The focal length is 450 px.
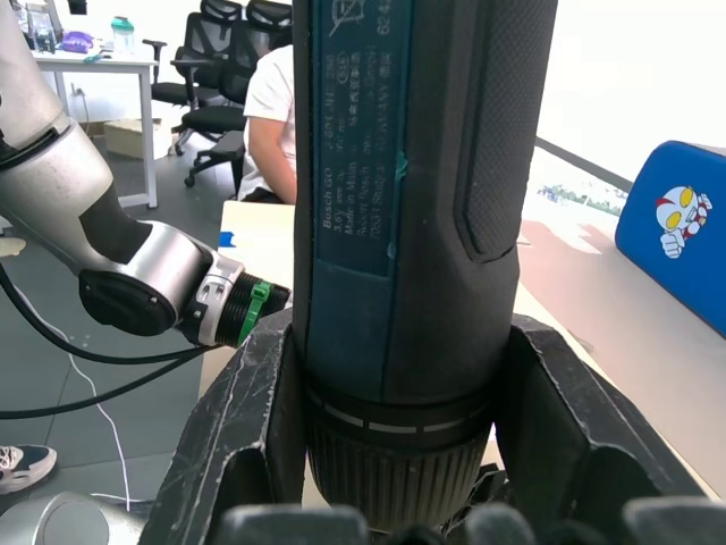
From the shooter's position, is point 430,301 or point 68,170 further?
point 68,170

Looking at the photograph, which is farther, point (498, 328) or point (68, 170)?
point (68, 170)

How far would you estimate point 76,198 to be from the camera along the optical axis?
26.8 cm

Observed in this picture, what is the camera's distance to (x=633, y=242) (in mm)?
719

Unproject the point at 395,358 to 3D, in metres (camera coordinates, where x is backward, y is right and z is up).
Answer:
(-0.066, 0.005, -0.013)

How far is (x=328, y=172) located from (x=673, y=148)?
31.49 inches

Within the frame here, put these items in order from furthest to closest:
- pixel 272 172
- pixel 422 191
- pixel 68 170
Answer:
pixel 272 172, pixel 68 170, pixel 422 191

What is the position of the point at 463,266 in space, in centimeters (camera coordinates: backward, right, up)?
(-6.2, 1.4, 0.0)

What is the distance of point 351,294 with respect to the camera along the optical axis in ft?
0.211

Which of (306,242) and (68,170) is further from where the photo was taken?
(68,170)

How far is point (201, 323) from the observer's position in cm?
31.4

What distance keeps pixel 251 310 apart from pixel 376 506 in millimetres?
251

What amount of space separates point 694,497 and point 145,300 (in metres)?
0.302

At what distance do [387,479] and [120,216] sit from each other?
0.934ft

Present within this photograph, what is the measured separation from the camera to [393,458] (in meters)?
0.073

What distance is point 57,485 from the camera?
3.285ft

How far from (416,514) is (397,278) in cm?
4.9

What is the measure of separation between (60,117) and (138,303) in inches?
4.76

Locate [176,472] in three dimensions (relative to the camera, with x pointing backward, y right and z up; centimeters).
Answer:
(-5.6, -2.4, -2.6)

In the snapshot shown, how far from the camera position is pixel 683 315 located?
1.912 ft

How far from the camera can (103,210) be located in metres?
0.284

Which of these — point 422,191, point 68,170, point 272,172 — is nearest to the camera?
point 422,191

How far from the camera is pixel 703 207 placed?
1.983 feet
